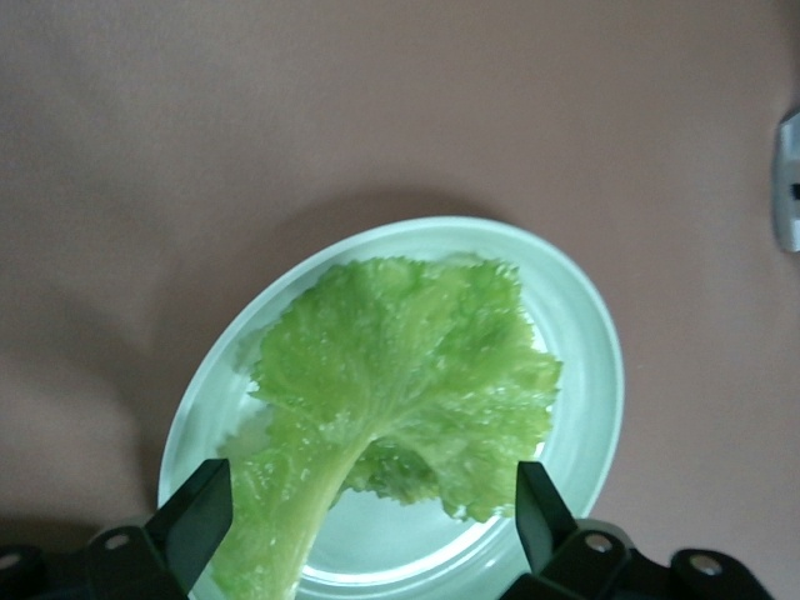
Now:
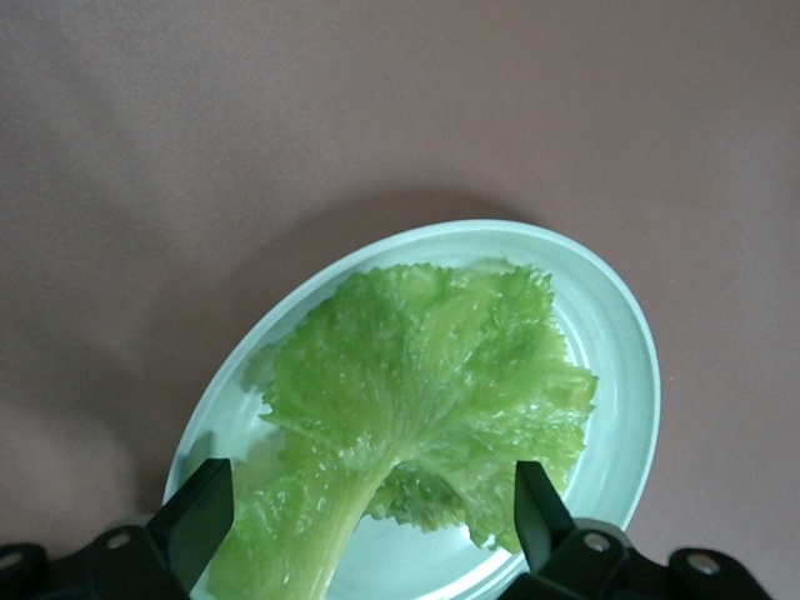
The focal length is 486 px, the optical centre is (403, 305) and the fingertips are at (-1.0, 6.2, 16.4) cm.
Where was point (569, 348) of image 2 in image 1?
[537, 335]
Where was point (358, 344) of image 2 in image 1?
[338, 329]
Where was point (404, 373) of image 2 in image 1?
[381, 356]
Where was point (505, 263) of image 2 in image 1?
[475, 256]
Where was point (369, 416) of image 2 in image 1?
[348, 395]
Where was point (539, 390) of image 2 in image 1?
[506, 373]
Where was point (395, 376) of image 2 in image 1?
[373, 359]
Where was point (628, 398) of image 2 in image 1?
[594, 383]
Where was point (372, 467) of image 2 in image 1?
[351, 442]
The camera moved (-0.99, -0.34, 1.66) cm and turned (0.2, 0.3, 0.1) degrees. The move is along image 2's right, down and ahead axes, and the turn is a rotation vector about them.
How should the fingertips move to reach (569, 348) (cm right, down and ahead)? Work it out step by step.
Match in image 1: (537, 335)
Lens distortion: small
With the camera's turn undone = (537, 335) rotated by (-0.2, -0.3, -0.1) degrees = (534, 336)
Parallax in x = 534 − 569 = -35 px
Pixels from centre = 534 − 403 = 131 px
Depth = (focal length × move right − pixels from centre × move ahead) / parallax = (486 × (-0.99) − 131 × 1.66) / (-35) = (-481.14 − 217.46) / (-35) = -698.6 / (-35) = 20.0 cm
Right of the camera = (x − centre x) × depth / focal length = (569 − 403) × 20.0 / 486 = 6.8 cm
Down from the camera = (y − centre y) × depth / focal length = (348 − 305) × 20.0 / 486 = 1.8 cm
Offset = (right, down, depth) − fingertips = (6.8, 1.8, 20.0) − (-1.0, 6.2, 16.4) = (7.8, -4.4, 3.6) cm
Would the fingertips close on that exact spot? no
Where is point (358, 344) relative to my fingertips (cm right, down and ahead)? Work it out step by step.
Match in image 1: (338, 329)
Lens distortion: small
With the camera's turn undone = (338, 329) rotated by (-0.2, -0.3, -0.1) degrees = (335, 331)
Parallax in x = 335 − 358 = -23 px
Pixels from centre = 335 − 403 = -68 px
Depth = (focal length × move right − pixels from centre × move ahead) / parallax = (486 × (-0.99) − (-68) × 1.66) / (-23) = (-481.14 − (-112.88)) / (-23) = -368.26 / (-23) = 16.0 cm
Right of the camera = (x − centre x) × depth / focal length = (358 − 403) × 16.0 / 486 = -1.5 cm
Down from the camera = (y − centre y) × depth / focal length = (344 − 305) × 16.0 / 486 = 1.3 cm
Offset = (right, down, depth) − fingertips = (-1.5, 1.3, 16.0) − (-1.0, 6.2, 16.4) = (-0.5, -4.9, -0.4) cm
Would the fingertips close on that exact spot? no
